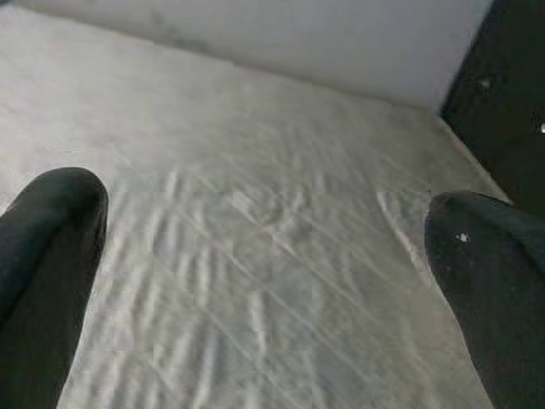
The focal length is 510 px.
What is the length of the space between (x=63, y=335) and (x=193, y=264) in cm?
56.5

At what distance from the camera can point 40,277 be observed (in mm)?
68

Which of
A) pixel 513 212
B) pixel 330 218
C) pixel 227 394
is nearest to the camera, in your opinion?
pixel 513 212

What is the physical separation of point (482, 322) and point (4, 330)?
0.237 feet

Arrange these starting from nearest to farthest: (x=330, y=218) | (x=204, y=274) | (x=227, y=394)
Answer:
(x=227, y=394) → (x=204, y=274) → (x=330, y=218)

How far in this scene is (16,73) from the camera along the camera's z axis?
2.997 ft

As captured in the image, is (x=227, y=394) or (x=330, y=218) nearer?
(x=227, y=394)

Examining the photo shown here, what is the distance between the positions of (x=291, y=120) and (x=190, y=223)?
473 millimetres

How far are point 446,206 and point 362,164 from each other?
0.94 meters

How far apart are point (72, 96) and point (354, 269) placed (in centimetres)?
59.4

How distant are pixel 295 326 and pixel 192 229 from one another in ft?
0.64

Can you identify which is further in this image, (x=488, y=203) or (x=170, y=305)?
(x=170, y=305)

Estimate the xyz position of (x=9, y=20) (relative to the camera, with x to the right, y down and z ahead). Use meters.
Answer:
(-0.619, -0.432, 1.118)

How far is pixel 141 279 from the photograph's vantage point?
0.59 metres

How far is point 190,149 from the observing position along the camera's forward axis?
2.856 feet

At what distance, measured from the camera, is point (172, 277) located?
61.0 cm

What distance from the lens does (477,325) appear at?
8.9 centimetres

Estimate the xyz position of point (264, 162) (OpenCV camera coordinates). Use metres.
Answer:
(-0.015, -0.075, 0.905)

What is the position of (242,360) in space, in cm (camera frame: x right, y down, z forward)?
(-3.3, 16.4, 54.3)

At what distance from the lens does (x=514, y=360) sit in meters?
0.08

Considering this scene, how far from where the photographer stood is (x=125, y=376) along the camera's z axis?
19.04 inches

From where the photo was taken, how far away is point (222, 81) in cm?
117.1

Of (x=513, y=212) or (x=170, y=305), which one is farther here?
(x=170, y=305)
